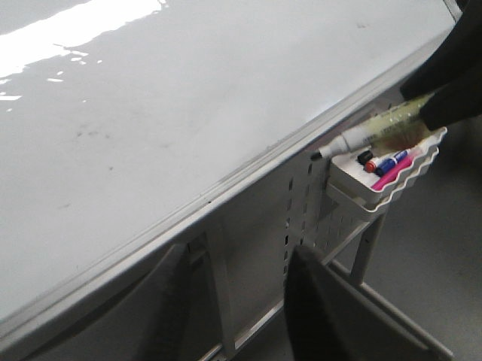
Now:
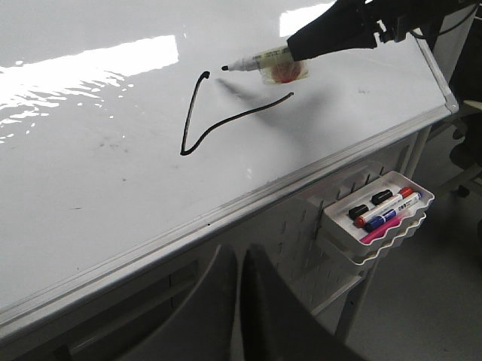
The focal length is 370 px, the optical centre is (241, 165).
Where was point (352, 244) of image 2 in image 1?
[363, 191]
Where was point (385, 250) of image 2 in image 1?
[398, 192]
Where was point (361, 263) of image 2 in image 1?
[373, 210]
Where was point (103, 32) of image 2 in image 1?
[58, 2]
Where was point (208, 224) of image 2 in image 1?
[209, 202]
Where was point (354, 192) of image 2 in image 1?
hidden
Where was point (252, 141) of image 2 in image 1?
[246, 104]
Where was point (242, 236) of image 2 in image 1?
[248, 201]
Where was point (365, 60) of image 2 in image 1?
out of view
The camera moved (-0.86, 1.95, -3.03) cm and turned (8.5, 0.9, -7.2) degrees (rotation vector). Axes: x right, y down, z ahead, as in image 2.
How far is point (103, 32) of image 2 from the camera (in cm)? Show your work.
In image 1: (58, 2)
Lens distortion: small
Corrected for the turn = (58, 2) rotated by (-8.5, -0.9, 7.2) degrees = (79, 42)
Shift in x = 79 - 103 = -24 px
Pixels from centre = 79 - 241 = -162 px
Depth = (focal length * move right - pixels from centre * move ahead) / shift = (370 * (-0.86) - (-162) * (-3.03)) / (-24) = (-318.2 - 490.86) / (-24) = -809.06 / (-24) = 33.7 cm
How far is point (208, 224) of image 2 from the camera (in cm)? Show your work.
In image 1: (209, 202)
Lens distortion: small
Corrected for the turn = (209, 202) rotated by (-8.5, -0.9, 7.2) degrees = (194, 254)
Shift in y = 254 - 224 = 30 px
Pixels from centre = 254 - 165 = 89 px
Depth = (focal length * move down - pixels from centre * move ahead) / shift = (370 * 1.95 - 89 * (-3.03)) / 30 = (721.5 - (-269.67)) / 30 = 991.17 / 30 = 33.0 cm
